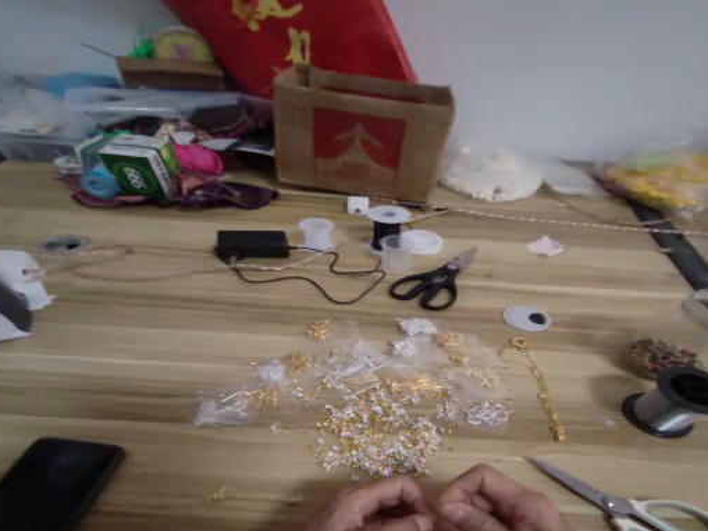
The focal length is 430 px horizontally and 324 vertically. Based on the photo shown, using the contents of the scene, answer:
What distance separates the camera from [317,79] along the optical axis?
0.837 m

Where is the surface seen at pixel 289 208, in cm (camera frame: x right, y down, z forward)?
(-10.0, -11.0, 76.4)

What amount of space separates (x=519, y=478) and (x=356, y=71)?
809mm

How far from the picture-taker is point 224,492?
0.303m

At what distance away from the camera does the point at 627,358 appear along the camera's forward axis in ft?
1.444

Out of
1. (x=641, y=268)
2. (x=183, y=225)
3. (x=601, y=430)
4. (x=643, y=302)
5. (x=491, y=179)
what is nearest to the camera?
(x=601, y=430)

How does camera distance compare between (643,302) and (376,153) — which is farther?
(376,153)

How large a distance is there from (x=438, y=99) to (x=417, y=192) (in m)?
0.183

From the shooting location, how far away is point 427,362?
1.428 feet

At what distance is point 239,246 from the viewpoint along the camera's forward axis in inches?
23.91

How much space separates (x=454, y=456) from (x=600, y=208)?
27.18 inches

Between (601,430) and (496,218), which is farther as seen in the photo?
(496,218)

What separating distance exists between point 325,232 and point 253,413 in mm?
366

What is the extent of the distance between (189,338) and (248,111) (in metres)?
0.599

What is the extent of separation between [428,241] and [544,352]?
0.950ft

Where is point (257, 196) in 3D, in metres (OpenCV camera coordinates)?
(-0.151, -0.135, 0.780)

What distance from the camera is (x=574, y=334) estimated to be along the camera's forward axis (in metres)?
0.489

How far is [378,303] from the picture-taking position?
1.763ft

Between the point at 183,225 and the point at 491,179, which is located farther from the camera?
the point at 491,179

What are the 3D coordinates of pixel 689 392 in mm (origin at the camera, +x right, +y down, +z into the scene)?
(295, 141, 334)

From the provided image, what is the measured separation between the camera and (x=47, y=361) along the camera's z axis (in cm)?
44.9

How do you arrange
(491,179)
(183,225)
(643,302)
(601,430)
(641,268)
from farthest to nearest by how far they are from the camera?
(491,179) > (183,225) > (641,268) > (643,302) > (601,430)

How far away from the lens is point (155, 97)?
3.028 feet
